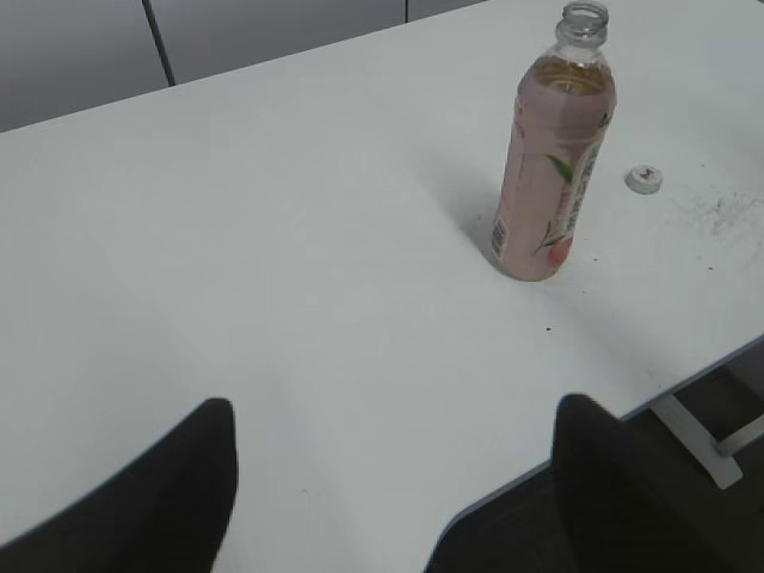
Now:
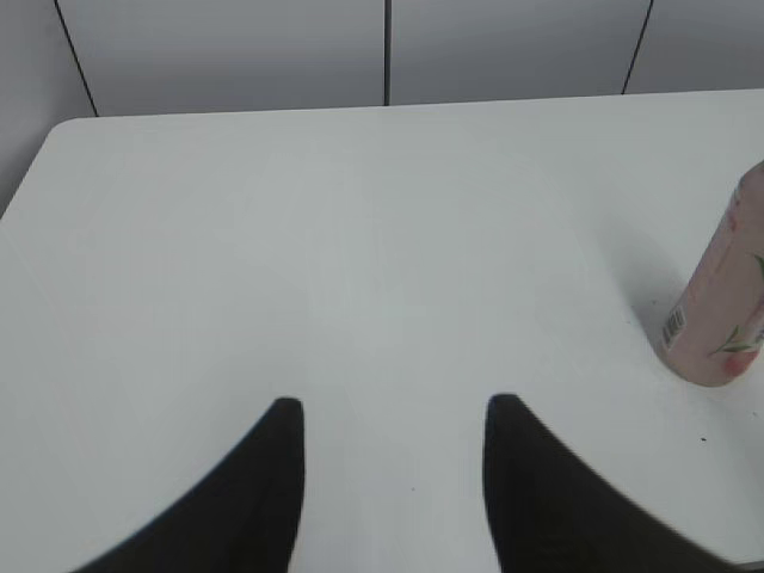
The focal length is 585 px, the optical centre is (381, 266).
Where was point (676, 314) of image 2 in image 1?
[498, 225]
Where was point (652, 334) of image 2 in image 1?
[484, 248]
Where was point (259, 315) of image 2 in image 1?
[91, 352]
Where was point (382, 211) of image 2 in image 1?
[197, 201]
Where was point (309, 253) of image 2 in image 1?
[129, 268]
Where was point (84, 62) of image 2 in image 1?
out of view
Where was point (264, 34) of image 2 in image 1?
[2, 35]
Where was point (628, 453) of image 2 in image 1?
[490, 363]
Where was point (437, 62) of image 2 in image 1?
[212, 27]
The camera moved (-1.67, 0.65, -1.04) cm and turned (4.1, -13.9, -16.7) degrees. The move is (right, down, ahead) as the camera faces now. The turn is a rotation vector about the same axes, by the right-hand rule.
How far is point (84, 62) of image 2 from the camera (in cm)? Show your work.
Same point in image 1: out of view, so can't triangulate
Depth by eye ≈ 77.5 cm
